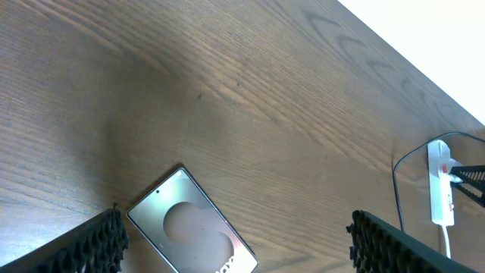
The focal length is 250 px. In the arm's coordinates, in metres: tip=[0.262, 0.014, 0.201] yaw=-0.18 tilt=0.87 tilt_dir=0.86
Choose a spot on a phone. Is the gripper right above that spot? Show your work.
Phone: at (179, 220)
Spot straight below the gripper: (144, 208)
Offset right in the picture ≈ 0.041 m
Offset up in the picture ≈ -0.013 m
Picture right, in the arm's axes = (cos(yaw), sin(yaw)) = (cos(-0.18), sin(-0.18)) = (0.984, -0.179)
Picture up, in the arm's axes = (-sin(yaw), cos(yaw)) = (0.179, 0.984)
Move = offset right × picture right + offset up × picture up = 0.041 × (0.984, -0.179) + (-0.013) × (0.179, 0.984) = (0.038, -0.020) m
Target = tip + move = (0.262, 0.014) + (0.038, -0.020) = (0.300, -0.006) m
Distance to move = √(0.038² + (-0.020)²) = 0.043 m
Lined up (within 0.02 m)? 0.043 ≥ 0.02, so no
